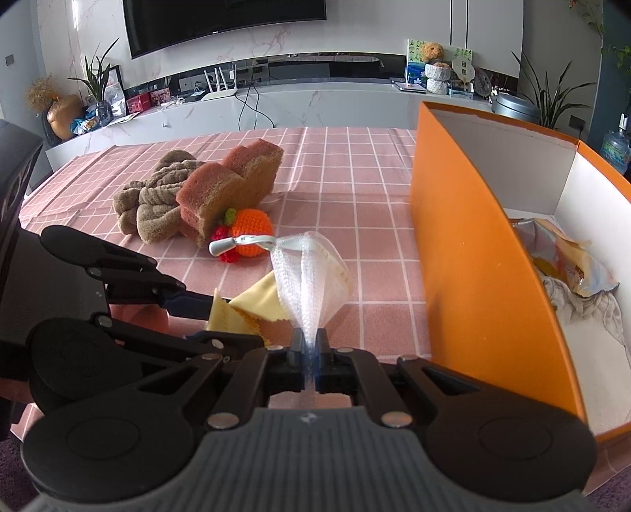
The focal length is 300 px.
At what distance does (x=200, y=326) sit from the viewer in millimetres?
211

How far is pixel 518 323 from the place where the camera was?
0.080 metres

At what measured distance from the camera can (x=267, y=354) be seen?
0.333ft

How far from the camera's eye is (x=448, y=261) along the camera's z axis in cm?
16.5

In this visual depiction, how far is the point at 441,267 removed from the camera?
0.179 m

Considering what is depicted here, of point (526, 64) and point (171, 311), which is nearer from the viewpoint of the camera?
point (171, 311)

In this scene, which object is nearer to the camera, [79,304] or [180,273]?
[79,304]

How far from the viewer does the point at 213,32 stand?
117.2cm

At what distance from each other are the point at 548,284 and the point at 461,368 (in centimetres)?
14.4

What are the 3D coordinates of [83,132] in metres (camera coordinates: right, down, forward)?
(-1.609, -0.939, 1.452)

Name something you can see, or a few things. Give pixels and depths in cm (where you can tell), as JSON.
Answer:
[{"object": "white mesh pouch", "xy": [312, 276]}, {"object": "orange box", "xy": [473, 252], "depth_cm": 12.4}]

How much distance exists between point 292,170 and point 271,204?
88 millimetres

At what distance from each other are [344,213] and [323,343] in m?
0.206

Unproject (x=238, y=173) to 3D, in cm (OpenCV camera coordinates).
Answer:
(-6.5, -8.1, 24.7)

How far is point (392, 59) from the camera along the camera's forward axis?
4.267 ft

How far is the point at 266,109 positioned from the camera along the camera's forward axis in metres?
1.357

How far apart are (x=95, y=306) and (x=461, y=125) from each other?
32.3 centimetres

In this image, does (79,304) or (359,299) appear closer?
(79,304)
